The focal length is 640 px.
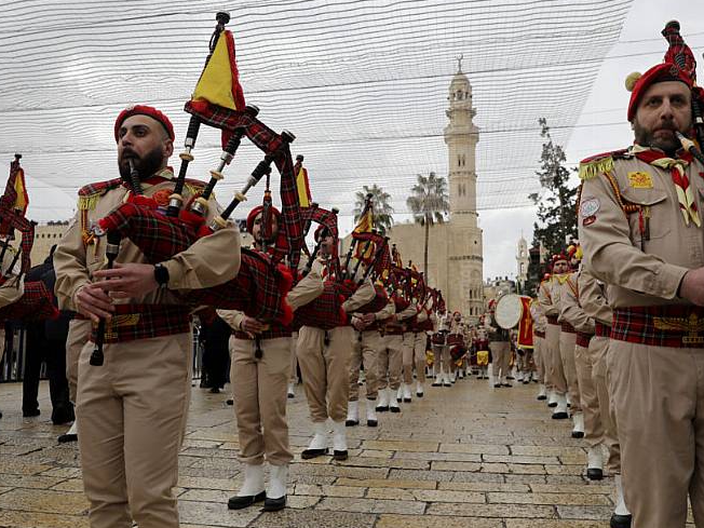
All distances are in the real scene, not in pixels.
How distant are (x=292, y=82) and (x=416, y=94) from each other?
6.45 ft

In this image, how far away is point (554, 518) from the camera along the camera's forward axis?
4.13 metres

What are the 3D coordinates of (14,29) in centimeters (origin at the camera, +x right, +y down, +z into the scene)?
(-429, -298, 806)

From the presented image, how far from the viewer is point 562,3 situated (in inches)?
304

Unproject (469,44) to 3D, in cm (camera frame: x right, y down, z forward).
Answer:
(161, -301, 874)

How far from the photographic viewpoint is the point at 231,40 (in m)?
3.16

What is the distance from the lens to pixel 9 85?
367 inches

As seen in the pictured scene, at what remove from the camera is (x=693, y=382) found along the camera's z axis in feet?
7.19

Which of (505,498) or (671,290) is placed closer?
(671,290)

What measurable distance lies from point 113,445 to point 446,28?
24.0 feet

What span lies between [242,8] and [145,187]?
5.58 metres

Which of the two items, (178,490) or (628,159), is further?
(178,490)

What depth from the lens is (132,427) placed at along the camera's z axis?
2524mm

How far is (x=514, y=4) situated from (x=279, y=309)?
20.7 feet

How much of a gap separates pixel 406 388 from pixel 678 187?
33.0 ft

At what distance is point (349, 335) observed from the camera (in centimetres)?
645

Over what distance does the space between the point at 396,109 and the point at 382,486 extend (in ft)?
23.0

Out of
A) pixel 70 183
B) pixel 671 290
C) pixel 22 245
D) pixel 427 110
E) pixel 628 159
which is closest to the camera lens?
pixel 671 290

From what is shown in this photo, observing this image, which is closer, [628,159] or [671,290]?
[671,290]

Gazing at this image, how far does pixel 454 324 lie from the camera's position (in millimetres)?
20289

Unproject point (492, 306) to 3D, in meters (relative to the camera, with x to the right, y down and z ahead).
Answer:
(3.90, 1.17, 17.64)

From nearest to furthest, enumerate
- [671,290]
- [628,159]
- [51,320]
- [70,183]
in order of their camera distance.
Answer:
[671,290]
[628,159]
[51,320]
[70,183]

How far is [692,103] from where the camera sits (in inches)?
105
